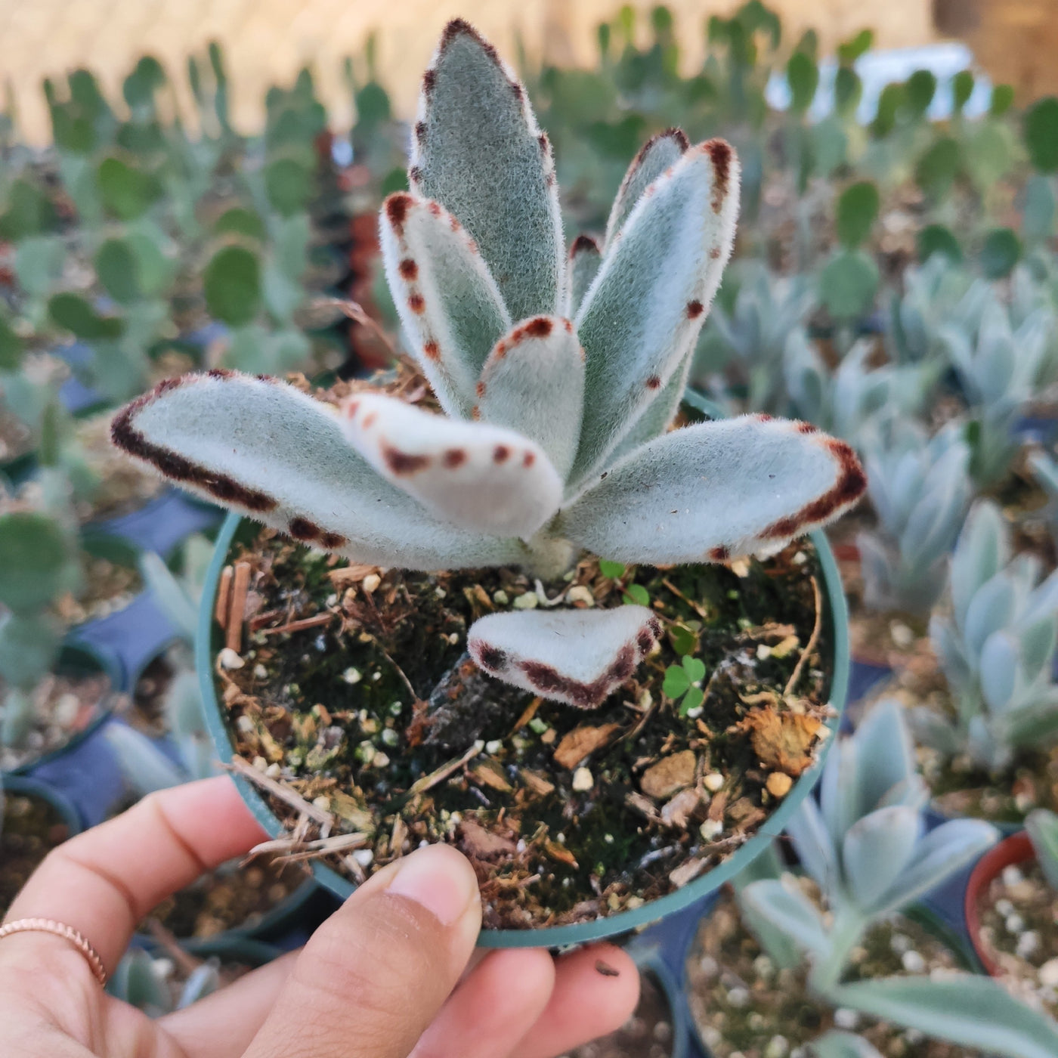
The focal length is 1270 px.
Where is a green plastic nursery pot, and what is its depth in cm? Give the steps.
Location: (613, 920)
Edge pixels: (211, 734), (814, 782)
Apparent span = √((814 - 211)² + (782 - 734)²) = 605 px
True span ≈ 10.0 cm
Depth = focal length · true span / apparent span = 1270 · 10.0 / 605 = 21.0 cm
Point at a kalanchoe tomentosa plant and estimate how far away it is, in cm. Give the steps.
Location: (521, 391)
Edge pixels: (113, 428), (843, 443)
Apparent span = √((843 - 113)² + (443 - 428)²) = 730 px
True span ≈ 11.0 cm
Depth = focal length · true span / apparent span = 1270 · 11.0 / 730 = 19.1 cm
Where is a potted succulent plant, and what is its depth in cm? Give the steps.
Location: (518, 547)
Edge pixels: (468, 26), (544, 941)
Apparent span = √((544 - 468)² + (941 - 26)²) = 918 px
True span ≈ 14.9 cm
Depth = focal length · true span / apparent span = 1270 · 14.9 / 918 = 20.6 cm
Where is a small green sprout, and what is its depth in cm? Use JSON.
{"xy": [685, 682], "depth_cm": 21.3}
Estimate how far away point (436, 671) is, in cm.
22.2
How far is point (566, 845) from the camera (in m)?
0.209
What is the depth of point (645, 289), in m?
0.191
